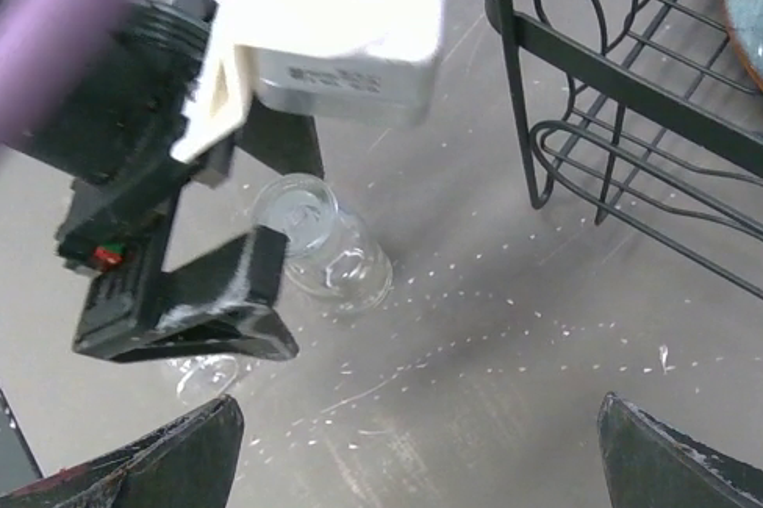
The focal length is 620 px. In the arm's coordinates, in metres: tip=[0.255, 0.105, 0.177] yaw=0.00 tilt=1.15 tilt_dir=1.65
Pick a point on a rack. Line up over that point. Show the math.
Rack: pixel (644, 144)
Where the gripper would land: (473, 460)
Offset right in the picture ~ 0.094 m
Offset up in the picture ~ 0.164 m
Picture right, in the arm's axes = (cos(yaw), sin(yaw)) = (cos(0.00), sin(0.00)) = (1.000, 0.000)
Picture up, in the arm's axes = (-sin(yaw), cos(yaw)) = (0.000, 1.000)
Move = offset right * picture right + offset up * picture up = 0.094 * (1.000, 0.000) + 0.164 * (0.000, 1.000) = (0.094, 0.164) m
New position = tip + move = (0.255, 0.105) + (0.094, 0.164) = (0.349, 0.269) m
Distance to move = sqrt(0.094**2 + 0.164**2) = 0.189 m
Lined up before the move (within 0.02 m)? 0.189 >= 0.02, so no
